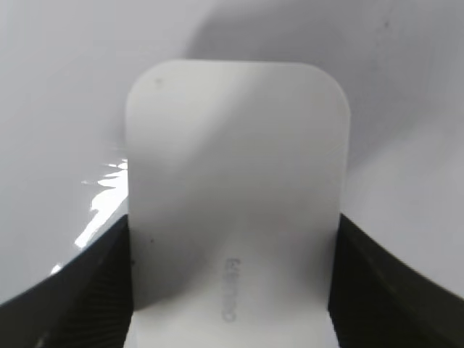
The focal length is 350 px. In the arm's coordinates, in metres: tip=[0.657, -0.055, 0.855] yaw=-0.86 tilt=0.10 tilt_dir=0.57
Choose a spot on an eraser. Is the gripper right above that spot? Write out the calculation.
Eraser: pixel (235, 181)
Where the gripper would land: (230, 235)
Gap right in the image ~ 0.002 m
Gap up in the image ~ 0.025 m
Image right, in the arm's axes = (cos(yaw), sin(yaw)) = (cos(-0.86), sin(-0.86)) = (0.652, -0.758)
Image up, in the arm's axes = (-sin(yaw), cos(yaw)) = (0.758, 0.652)
Move = gap right * image right + gap up * image up = 0.002 * (0.652, -0.758) + 0.025 * (0.758, 0.652) = (0.020, 0.015) m
Target = tip + move = (0.657, -0.055) + (0.020, 0.015) = (0.677, -0.040) m
Length of the move = sqrt(0.020**2 + 0.015**2) = 0.025 m
Lined up (within 0.02 m)? 0.025 >= 0.02, so no
